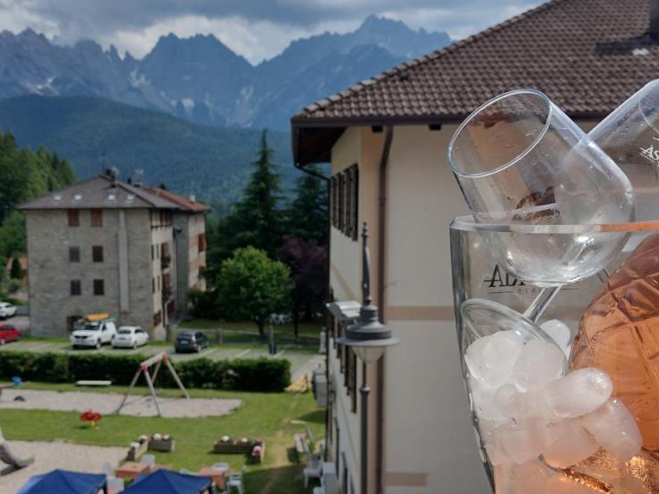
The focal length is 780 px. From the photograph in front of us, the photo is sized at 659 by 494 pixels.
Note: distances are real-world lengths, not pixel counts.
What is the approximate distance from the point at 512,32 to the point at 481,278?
1273 centimetres

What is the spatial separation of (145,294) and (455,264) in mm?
47990

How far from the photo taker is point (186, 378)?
107 feet

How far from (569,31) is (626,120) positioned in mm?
12739

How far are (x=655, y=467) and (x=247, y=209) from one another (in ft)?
193

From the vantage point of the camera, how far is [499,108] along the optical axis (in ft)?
4.75

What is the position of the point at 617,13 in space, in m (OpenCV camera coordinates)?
(4.90, -3.97, 14.14)

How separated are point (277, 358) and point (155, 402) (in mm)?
8837

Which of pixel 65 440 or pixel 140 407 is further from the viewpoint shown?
pixel 140 407

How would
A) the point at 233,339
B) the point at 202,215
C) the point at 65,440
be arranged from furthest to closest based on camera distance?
the point at 202,215 > the point at 233,339 > the point at 65,440

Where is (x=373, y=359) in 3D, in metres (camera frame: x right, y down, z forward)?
(0.44, 1.15, 7.96)

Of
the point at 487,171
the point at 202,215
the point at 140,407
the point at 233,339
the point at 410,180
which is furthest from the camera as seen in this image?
the point at 202,215

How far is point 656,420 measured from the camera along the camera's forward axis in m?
0.97

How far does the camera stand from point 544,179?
133 centimetres

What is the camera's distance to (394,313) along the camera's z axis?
1063cm

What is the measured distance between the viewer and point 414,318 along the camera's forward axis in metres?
10.6

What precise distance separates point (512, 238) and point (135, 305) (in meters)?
48.5

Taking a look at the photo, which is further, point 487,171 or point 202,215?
point 202,215

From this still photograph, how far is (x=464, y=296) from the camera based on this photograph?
3.96 feet

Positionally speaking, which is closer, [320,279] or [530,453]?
[530,453]

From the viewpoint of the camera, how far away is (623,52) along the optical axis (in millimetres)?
12426

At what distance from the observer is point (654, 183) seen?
136cm

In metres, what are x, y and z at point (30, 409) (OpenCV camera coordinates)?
(-10.96, 5.95, 27.70)
